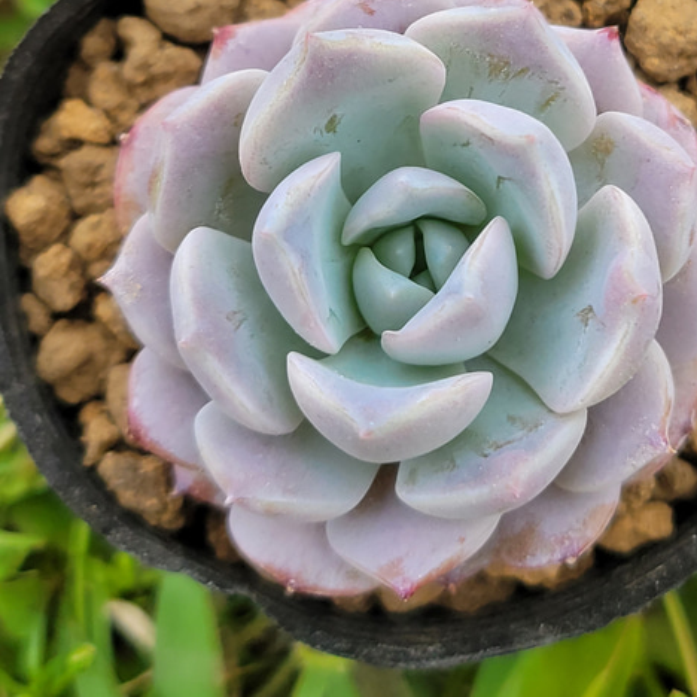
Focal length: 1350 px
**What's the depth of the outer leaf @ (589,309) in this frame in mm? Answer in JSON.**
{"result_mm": 122}

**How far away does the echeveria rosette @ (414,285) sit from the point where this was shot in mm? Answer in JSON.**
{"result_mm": 125}

